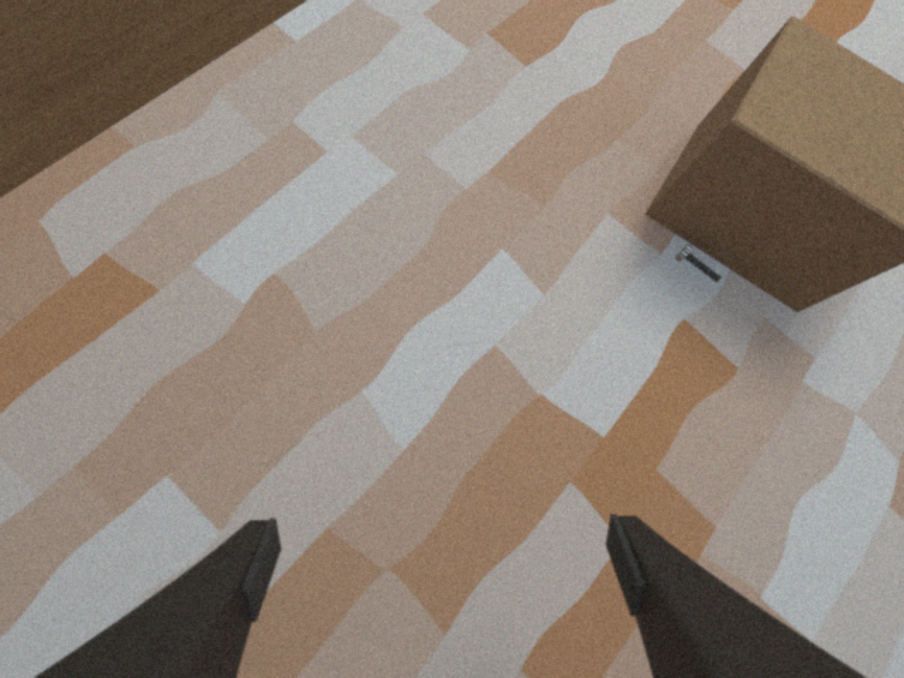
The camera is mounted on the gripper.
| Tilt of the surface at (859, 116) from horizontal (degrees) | 0 |
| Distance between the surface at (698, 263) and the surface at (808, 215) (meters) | 0.040 |
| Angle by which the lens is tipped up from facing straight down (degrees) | 20 |
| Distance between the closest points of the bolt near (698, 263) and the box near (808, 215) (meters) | 0.004 |
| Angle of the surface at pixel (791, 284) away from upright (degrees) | 0 |
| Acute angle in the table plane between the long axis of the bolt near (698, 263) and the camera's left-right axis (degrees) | 39 |
